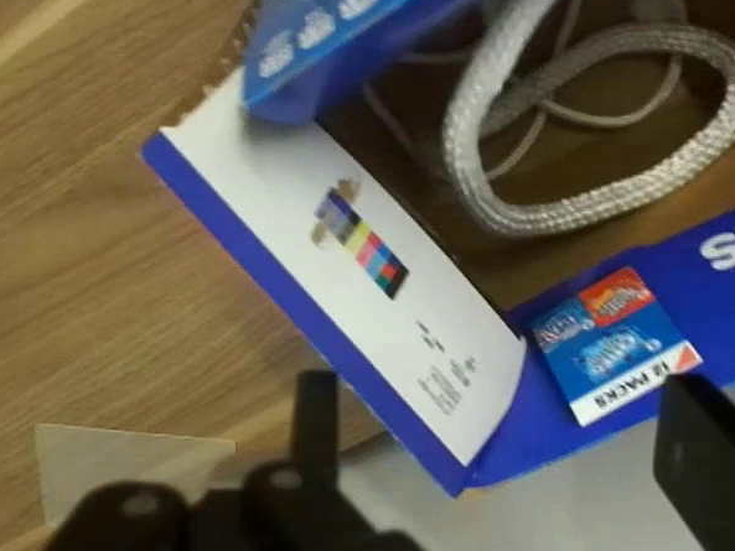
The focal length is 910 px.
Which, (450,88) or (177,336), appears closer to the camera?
(450,88)

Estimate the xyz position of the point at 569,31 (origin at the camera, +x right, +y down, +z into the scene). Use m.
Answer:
(0.102, -0.124, 0.468)

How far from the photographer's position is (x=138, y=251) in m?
0.535

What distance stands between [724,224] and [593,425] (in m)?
0.099

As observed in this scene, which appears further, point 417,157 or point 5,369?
point 5,369

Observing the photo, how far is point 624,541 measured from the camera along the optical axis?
454 mm

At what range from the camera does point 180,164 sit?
0.265 meters

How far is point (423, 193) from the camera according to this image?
51.0cm

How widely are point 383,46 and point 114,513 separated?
180 millimetres

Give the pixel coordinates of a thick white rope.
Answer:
[464, 139]

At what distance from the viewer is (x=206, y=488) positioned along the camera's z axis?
0.618 metres

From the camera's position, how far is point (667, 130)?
0.487 metres

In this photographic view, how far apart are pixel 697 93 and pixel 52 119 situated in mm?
344

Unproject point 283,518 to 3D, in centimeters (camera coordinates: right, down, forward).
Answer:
(-1.1, 3.0, 11.2)

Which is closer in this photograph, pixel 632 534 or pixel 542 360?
pixel 542 360

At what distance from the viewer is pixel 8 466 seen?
2.011 feet

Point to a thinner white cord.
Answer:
(609,120)

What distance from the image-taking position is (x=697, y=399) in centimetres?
15.3

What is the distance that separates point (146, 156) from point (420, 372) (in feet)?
0.380
